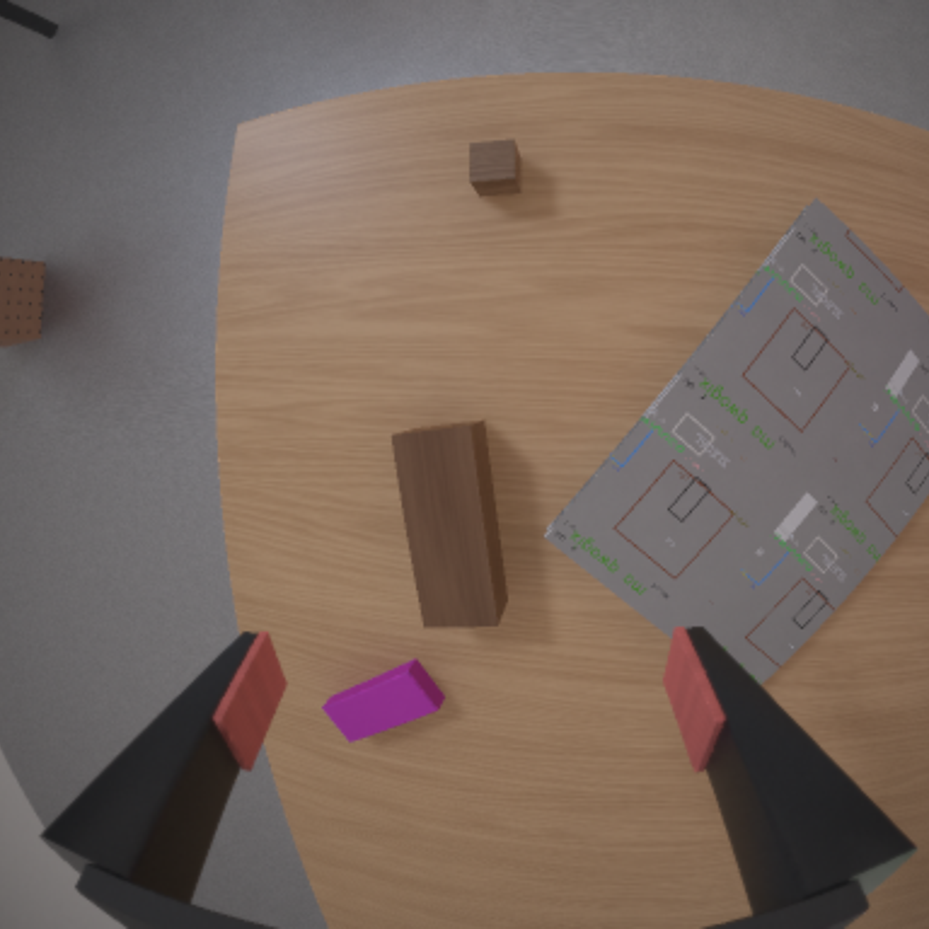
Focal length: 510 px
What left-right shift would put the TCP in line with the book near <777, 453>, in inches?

right: 5.4 inches

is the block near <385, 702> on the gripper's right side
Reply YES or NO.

NO

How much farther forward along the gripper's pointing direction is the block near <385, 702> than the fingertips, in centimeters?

11.6 centimeters

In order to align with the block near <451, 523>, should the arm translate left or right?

left

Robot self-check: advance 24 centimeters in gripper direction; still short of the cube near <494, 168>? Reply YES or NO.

NO

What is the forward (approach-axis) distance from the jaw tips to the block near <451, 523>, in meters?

0.118 meters

